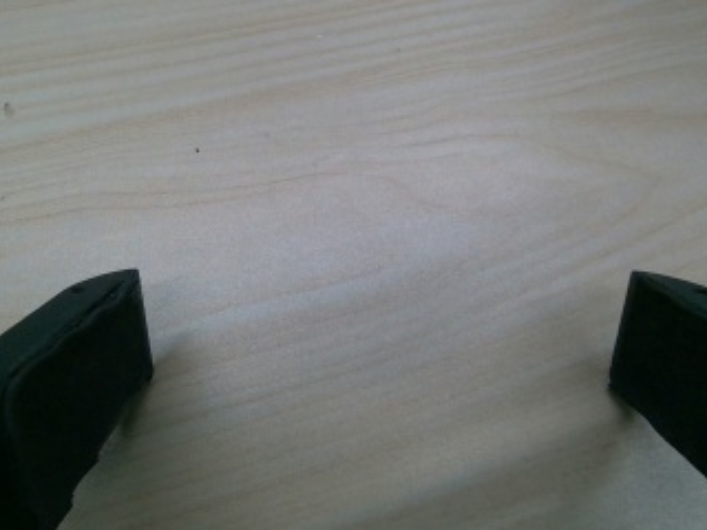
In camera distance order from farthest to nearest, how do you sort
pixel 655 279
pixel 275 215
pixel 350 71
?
pixel 350 71 → pixel 275 215 → pixel 655 279

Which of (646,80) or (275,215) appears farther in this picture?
(646,80)

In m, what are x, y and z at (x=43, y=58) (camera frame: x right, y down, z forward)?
(-0.090, -0.060, 0.134)

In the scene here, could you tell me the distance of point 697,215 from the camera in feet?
0.374

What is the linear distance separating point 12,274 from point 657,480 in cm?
13.7

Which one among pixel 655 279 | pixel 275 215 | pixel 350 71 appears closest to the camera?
pixel 655 279

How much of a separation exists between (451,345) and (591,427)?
30mm

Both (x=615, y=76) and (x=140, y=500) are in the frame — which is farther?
(x=615, y=76)

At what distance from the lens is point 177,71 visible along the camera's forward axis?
0.132 meters

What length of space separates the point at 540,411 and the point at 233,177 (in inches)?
3.36

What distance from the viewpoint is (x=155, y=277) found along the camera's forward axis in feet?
0.343

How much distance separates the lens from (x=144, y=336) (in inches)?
3.27

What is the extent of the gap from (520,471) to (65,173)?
4.81 inches

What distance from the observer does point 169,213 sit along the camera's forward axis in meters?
0.112

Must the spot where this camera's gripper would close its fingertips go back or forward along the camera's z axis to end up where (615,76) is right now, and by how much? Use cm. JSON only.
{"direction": "forward", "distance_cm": 2.0}

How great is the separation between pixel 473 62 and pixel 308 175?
60 millimetres

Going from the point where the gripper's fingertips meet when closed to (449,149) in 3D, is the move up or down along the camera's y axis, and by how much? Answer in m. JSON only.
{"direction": "up", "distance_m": 0.037}

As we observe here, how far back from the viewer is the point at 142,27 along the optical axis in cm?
14.0

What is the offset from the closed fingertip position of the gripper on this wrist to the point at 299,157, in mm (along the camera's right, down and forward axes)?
(-19, -34, 6)

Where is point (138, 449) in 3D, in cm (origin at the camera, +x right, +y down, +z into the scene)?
(-4.1, 3.5, 8.8)

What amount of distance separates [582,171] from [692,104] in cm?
4.1

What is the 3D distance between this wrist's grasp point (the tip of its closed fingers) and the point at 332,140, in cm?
4.2

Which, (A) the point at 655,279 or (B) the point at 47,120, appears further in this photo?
(B) the point at 47,120

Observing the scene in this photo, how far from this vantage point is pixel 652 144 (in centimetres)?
12.3

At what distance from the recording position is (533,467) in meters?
0.089

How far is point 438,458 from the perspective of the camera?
8.9 centimetres

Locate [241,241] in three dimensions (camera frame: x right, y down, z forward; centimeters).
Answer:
(-2.6, -0.5, 10.9)
